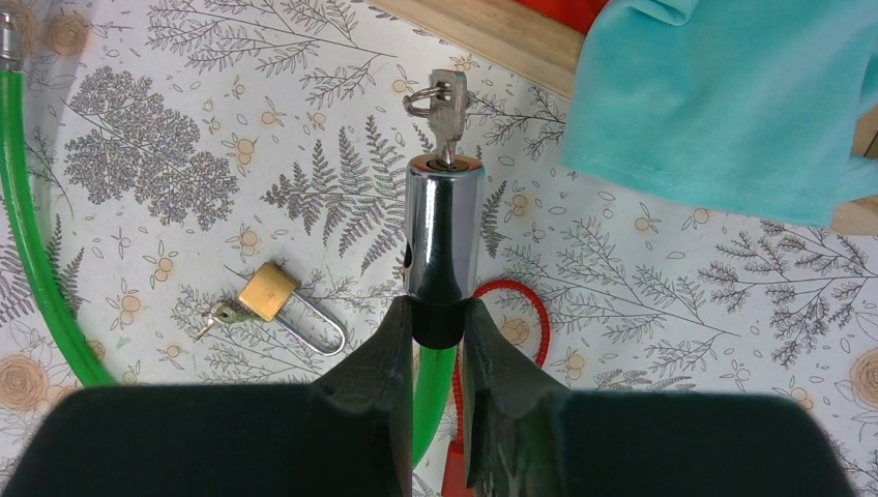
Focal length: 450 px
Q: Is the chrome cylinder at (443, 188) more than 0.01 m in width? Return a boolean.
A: true
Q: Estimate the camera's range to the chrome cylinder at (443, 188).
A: 0.126 m
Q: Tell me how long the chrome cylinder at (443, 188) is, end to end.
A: 0.041 m
